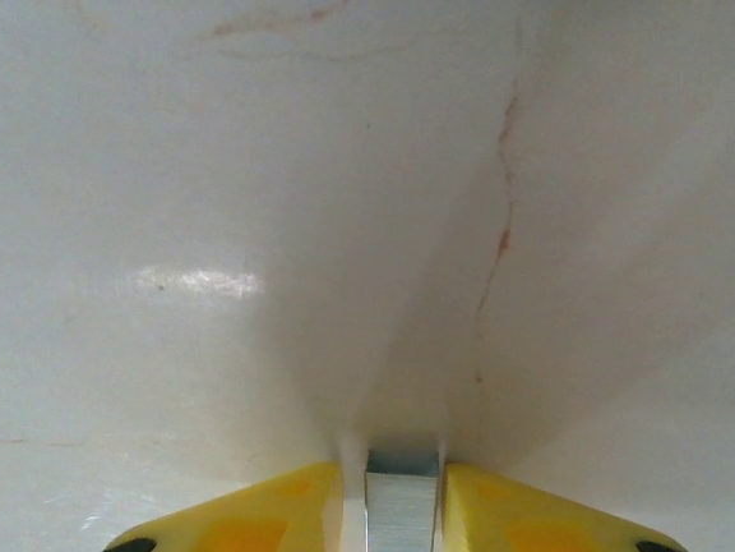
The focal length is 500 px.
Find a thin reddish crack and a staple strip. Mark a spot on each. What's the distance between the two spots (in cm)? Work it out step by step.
Thin reddish crack: at (503, 238), depth ≈ 6.8 cm
Staple strip: at (402, 516), depth ≈ 8.9 cm
Gap across the image ≈ 4.8 cm
Depth gap = 8.9 - 6.8 = 2.1 cm
Total distance = √(gap across the image² + depth gap²) = √(4.8² + 2.1²) = 5.2 cm
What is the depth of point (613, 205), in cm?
6.4
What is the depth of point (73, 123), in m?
0.064
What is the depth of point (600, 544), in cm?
6.3
